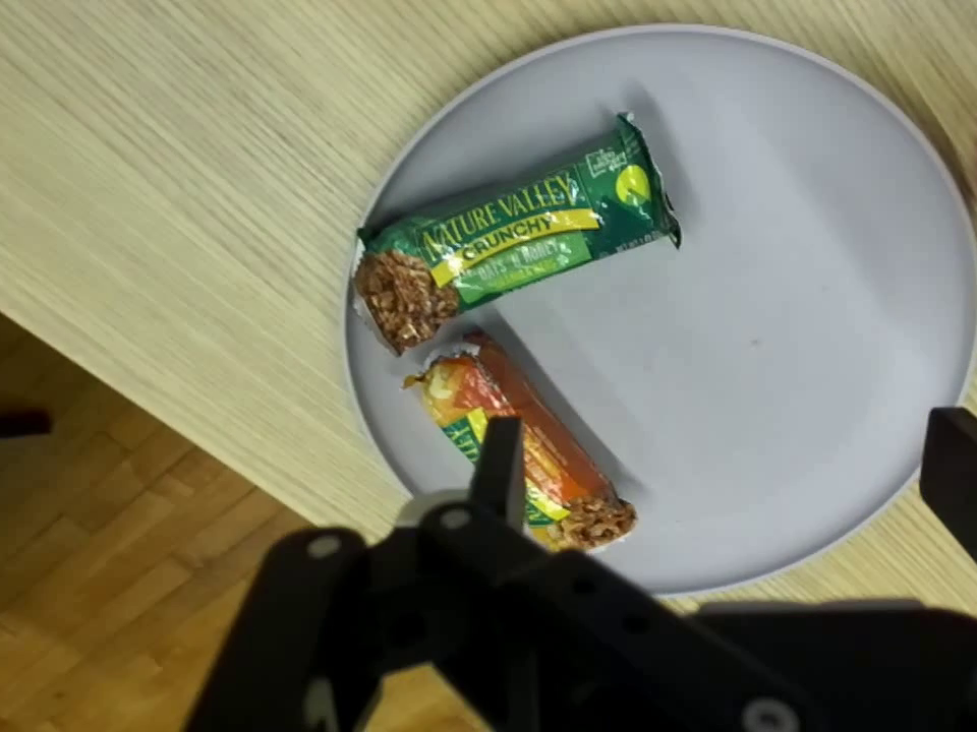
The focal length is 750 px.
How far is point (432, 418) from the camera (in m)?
0.313
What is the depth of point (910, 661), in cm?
8.9
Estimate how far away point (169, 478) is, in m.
1.330
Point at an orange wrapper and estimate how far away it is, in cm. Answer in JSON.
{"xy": [476, 387], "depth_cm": 30.1}
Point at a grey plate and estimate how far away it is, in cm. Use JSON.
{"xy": [743, 362], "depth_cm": 32.6}
